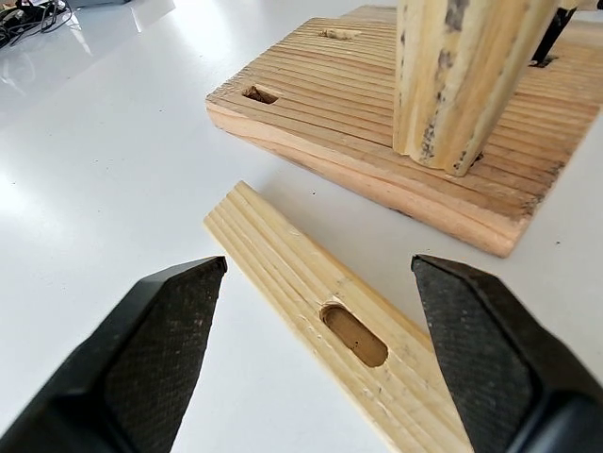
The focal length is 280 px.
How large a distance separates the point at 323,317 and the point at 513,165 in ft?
0.368

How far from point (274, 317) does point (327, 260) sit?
1.42 inches

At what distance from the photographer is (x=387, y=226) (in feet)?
0.506

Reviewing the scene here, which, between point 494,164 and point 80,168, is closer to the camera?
point 494,164

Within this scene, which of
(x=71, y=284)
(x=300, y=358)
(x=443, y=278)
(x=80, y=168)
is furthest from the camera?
(x=80, y=168)

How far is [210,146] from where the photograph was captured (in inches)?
9.16

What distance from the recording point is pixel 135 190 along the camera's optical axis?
0.719 feet

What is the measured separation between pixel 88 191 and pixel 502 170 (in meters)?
0.288

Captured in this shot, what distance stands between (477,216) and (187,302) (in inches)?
4.78

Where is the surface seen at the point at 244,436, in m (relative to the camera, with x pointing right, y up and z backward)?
(-0.025, -0.073, -0.109)

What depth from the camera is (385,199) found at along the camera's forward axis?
16.1 centimetres

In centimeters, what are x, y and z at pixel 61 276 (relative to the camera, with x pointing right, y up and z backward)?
(-15.9, -2.1, -18.4)

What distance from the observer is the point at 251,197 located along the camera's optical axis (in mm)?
172

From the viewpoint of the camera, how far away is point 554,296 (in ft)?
0.385

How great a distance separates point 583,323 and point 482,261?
0.041 meters

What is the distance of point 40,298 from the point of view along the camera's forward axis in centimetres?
17.7

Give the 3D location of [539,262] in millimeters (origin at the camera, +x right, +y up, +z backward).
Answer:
(101, -8, -125)

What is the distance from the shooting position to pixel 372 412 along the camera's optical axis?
0.100 meters

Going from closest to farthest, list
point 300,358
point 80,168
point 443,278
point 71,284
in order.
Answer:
1. point 443,278
2. point 300,358
3. point 71,284
4. point 80,168

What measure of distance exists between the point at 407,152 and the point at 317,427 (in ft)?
0.439

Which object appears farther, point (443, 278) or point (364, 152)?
point (364, 152)

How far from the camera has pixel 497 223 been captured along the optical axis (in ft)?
0.403

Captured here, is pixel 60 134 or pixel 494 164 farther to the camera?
pixel 60 134
